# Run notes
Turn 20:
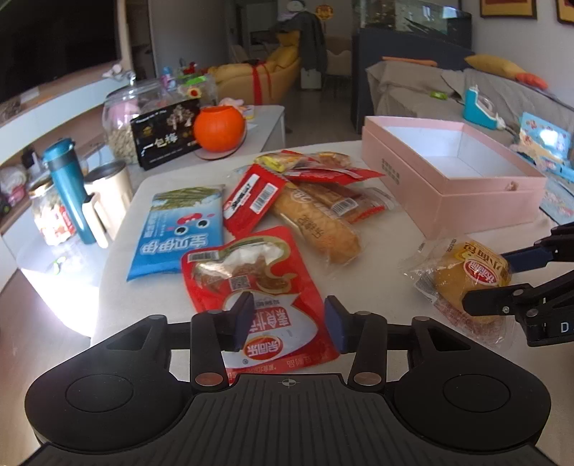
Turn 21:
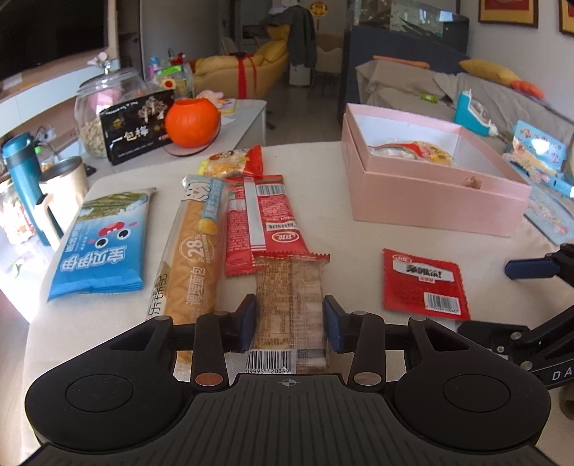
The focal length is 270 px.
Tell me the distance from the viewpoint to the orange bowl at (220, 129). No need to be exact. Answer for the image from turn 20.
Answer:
27 inches
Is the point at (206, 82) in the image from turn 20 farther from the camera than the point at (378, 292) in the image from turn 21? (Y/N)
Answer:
Y
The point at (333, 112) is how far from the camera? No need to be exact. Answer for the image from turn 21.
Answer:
99 inches
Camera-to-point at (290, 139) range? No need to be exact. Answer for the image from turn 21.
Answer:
73 inches
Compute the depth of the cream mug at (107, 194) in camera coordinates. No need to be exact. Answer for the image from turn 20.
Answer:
15 inches
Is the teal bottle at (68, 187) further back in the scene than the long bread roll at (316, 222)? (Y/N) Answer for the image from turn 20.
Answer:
Y
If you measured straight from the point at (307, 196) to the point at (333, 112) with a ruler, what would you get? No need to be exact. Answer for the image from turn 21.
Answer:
102 inches
